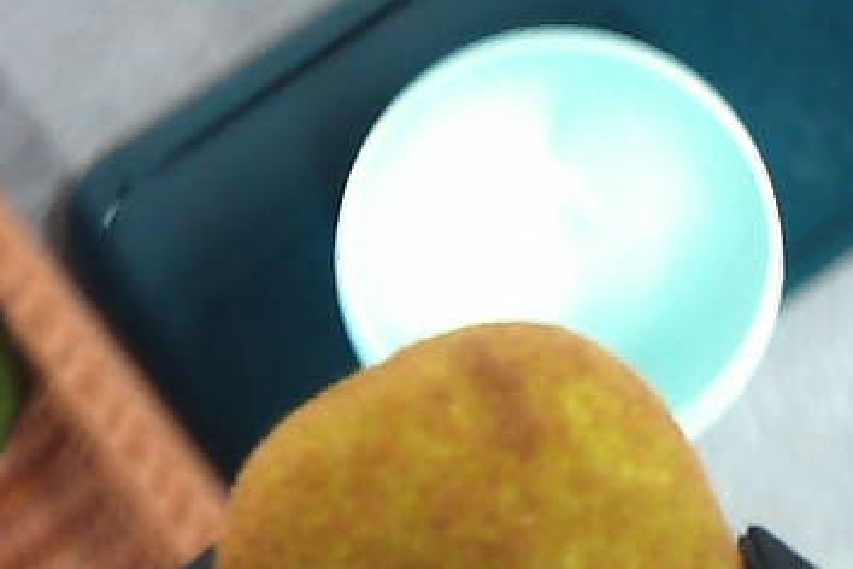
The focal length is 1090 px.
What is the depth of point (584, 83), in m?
0.316
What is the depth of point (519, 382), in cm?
10.3
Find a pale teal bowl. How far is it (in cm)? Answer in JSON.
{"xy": [560, 177], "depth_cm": 34.7}
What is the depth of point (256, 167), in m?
0.353
